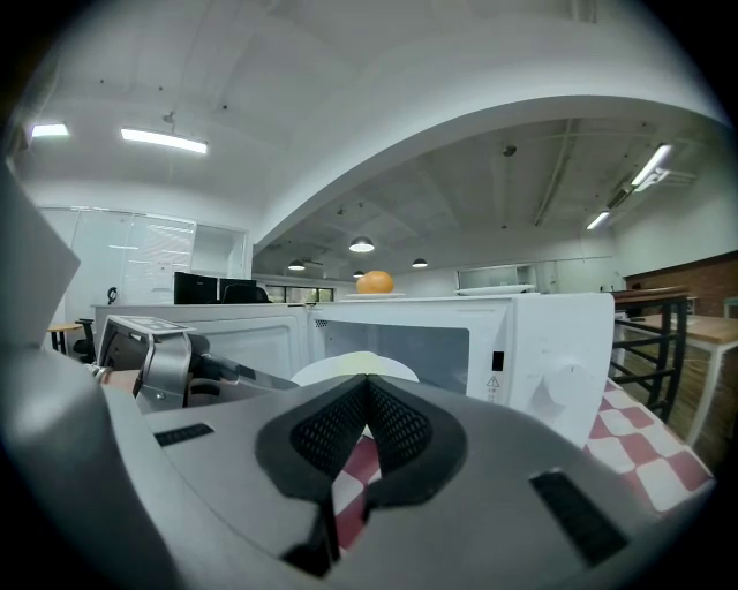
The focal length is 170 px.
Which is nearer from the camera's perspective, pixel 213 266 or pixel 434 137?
pixel 434 137

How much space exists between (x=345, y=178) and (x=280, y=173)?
155.0cm

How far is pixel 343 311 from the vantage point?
29.5 centimetres

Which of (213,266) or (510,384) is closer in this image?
(510,384)

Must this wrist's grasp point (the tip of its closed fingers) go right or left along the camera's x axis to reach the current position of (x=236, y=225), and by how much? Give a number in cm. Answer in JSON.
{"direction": "left", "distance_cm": 234.8}

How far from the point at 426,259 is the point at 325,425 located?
5812mm

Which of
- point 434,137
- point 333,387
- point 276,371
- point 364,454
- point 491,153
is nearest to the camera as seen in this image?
point 333,387

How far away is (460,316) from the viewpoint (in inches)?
7.30

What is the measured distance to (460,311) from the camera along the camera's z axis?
0.18 meters

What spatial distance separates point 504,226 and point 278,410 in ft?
18.97

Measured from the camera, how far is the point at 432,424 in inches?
2.18

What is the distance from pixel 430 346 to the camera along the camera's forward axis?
17.87 inches

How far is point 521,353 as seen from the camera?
12.1 cm

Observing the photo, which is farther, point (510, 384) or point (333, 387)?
point (510, 384)

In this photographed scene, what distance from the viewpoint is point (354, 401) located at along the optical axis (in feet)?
0.29

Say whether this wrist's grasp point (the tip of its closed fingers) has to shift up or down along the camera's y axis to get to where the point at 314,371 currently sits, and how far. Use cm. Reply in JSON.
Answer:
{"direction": "down", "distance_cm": 4.1}

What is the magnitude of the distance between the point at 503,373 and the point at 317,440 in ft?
0.63

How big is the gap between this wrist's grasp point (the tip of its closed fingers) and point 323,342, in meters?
0.27

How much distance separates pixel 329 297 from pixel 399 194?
4701 mm

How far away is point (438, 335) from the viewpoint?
1.449ft

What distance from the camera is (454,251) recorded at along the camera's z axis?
16.242 feet

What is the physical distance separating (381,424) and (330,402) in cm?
3.9

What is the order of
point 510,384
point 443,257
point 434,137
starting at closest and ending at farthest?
point 510,384, point 434,137, point 443,257

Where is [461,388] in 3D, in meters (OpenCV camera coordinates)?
(0.208, 0.219, 0.340)

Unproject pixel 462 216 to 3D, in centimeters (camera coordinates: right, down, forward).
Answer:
(231.3, -192.5, 384.0)

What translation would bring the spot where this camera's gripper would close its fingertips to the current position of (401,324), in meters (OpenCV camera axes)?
(0.049, -0.011, 0.123)

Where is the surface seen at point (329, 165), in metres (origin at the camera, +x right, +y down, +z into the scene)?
(-0.419, -1.304, 1.517)
